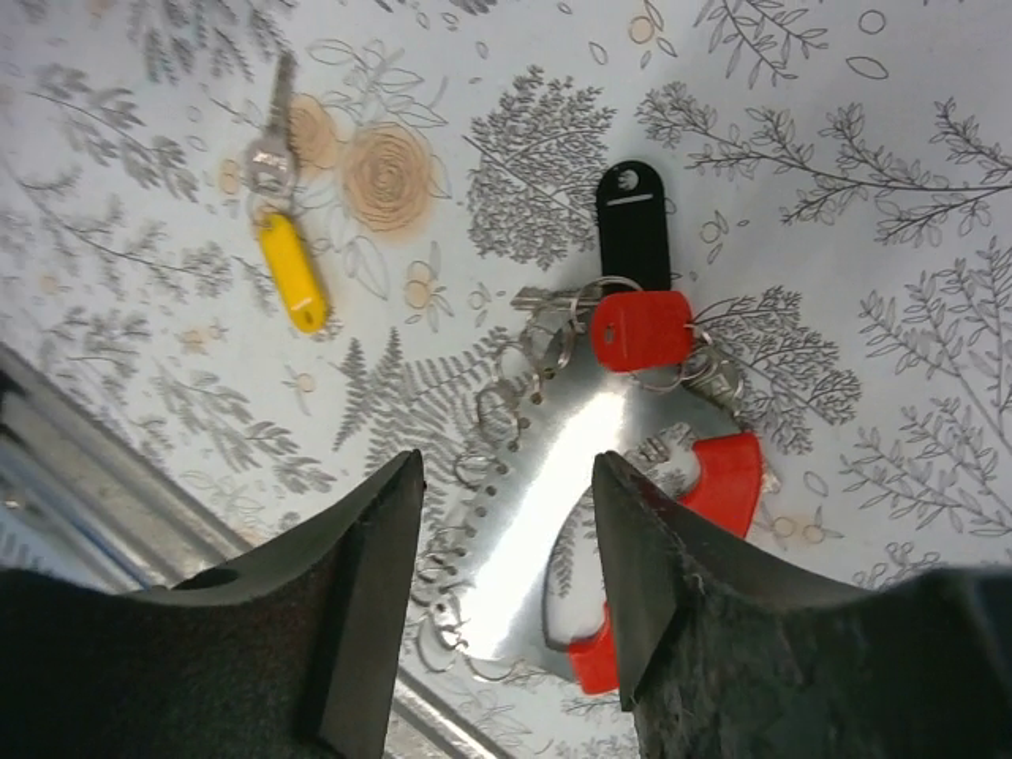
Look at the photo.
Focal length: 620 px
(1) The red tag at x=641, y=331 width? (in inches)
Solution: 0.9
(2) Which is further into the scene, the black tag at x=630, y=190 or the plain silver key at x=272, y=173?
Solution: plain silver key
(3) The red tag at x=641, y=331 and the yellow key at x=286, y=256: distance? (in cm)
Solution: 14.4
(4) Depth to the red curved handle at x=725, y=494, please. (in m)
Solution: 0.198
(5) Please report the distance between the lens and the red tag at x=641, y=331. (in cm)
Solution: 17.7
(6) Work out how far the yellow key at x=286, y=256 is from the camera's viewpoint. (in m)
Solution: 0.241
